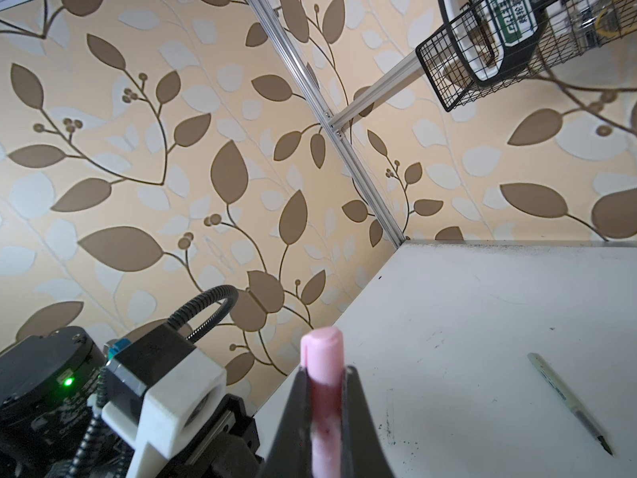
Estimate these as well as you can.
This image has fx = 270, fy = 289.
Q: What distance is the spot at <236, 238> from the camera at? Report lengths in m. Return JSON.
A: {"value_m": 0.721}
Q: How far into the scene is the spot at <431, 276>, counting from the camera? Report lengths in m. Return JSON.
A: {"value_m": 0.657}
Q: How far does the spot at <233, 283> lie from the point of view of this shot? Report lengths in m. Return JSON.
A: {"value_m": 0.721}
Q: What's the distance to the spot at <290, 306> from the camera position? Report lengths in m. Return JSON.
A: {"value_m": 0.791}
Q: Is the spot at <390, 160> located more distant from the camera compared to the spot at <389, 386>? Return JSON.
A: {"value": true}
